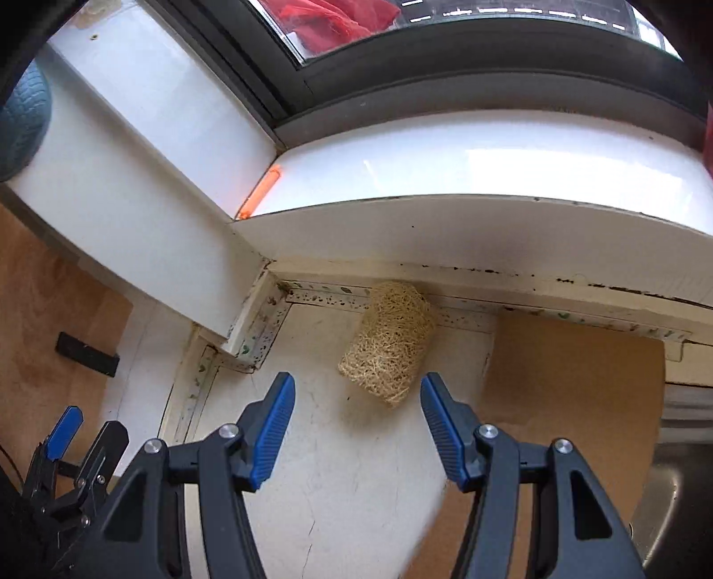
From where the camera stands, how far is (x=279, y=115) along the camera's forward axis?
0.263m

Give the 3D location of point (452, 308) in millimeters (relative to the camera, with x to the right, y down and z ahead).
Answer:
(80, 2, 220)

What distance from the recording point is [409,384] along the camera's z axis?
0.193m

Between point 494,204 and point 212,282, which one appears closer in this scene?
point 494,204

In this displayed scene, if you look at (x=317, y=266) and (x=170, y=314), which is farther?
(x=170, y=314)

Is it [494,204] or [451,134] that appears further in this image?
[451,134]

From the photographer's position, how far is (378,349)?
18.9cm

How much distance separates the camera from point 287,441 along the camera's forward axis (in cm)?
23.5

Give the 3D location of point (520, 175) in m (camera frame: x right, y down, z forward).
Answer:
(0.089, -0.072, 0.117)

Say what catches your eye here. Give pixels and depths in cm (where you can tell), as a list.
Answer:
- straw-coloured loofah scrubber [390, 341]: 19.0 cm
- flat cardboard sheet [575, 392]: 13.8 cm
- steel sink [669, 503]

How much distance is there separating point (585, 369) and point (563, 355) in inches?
0.85

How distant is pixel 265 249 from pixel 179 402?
240mm

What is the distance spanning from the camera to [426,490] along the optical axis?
0.535 ft

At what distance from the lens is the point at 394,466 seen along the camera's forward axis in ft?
0.601

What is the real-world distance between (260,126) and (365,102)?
13.2cm

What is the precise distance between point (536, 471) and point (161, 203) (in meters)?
0.312

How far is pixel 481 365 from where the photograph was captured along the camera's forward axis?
0.189 metres

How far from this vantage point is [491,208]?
0.134 m
